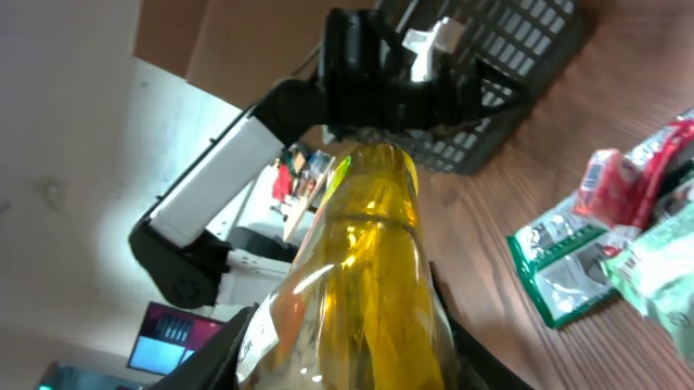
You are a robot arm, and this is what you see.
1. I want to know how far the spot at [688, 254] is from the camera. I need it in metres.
0.226 metres
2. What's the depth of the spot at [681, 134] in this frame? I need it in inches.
13.6 inches
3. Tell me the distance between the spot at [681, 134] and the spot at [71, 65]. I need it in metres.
3.203 metres
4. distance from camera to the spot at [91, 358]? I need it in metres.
3.441 metres
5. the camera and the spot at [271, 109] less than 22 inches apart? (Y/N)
Y
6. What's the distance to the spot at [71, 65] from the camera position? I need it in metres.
2.454 metres
